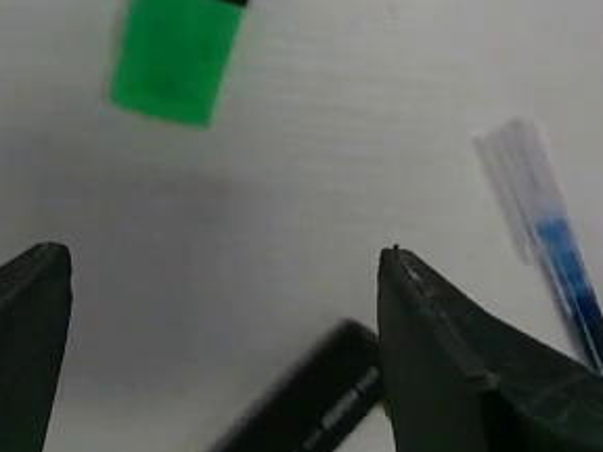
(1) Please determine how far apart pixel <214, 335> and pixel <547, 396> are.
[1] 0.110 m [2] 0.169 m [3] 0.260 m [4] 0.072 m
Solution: [2]
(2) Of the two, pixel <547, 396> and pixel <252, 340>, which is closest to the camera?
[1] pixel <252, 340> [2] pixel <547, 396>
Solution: [2]
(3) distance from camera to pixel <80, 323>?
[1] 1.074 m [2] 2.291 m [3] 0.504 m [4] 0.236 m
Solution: [4]
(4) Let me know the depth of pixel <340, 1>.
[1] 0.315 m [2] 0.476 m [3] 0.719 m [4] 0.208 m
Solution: [4]
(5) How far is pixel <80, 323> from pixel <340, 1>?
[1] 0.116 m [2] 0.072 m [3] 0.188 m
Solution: [1]
